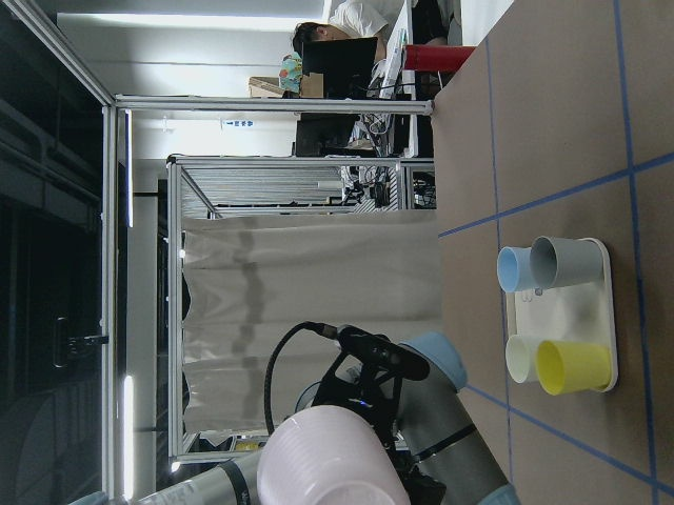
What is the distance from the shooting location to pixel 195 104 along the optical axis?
1.372 m

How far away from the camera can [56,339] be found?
1.203 m

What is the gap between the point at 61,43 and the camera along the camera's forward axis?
1005mm

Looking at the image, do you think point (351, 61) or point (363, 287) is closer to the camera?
point (363, 287)

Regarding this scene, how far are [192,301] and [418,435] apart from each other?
5.083 feet

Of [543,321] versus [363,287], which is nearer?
[543,321]

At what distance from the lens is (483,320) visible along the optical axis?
1.109 m

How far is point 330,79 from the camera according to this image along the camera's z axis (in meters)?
2.244

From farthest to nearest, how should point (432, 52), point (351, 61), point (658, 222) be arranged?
point (351, 61) > point (432, 52) > point (658, 222)

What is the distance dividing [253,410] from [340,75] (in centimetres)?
150.6

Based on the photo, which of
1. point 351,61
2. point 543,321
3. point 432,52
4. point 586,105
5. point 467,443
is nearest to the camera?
point 467,443

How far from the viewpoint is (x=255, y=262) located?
193.4 cm

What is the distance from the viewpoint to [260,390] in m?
1.910

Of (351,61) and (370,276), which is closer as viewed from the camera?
(370,276)

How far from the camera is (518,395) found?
95.4 centimetres

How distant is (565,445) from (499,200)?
18.91 inches

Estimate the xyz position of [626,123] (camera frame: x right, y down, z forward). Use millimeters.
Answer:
(380, -168, 641)

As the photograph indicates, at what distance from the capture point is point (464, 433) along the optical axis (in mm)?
496

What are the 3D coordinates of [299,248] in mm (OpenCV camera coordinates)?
(-155, -9, 1945)

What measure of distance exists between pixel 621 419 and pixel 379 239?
1355 mm

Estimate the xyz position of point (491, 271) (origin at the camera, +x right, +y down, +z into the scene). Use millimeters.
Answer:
(335, 46, 1066)

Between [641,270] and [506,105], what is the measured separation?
1.590 feet

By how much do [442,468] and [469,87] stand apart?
36.91 inches
